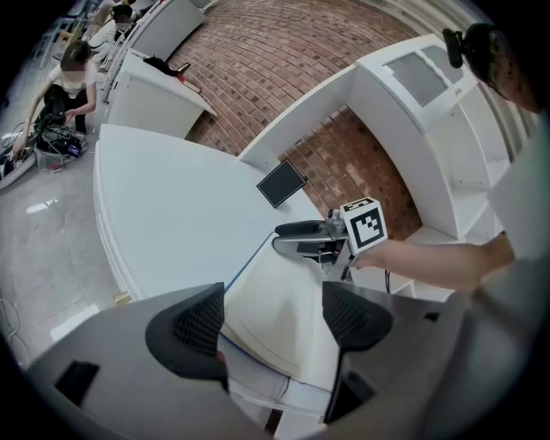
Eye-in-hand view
Locate the open notebook with one point.
(x=276, y=301)
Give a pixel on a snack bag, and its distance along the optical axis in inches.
Not in frame.
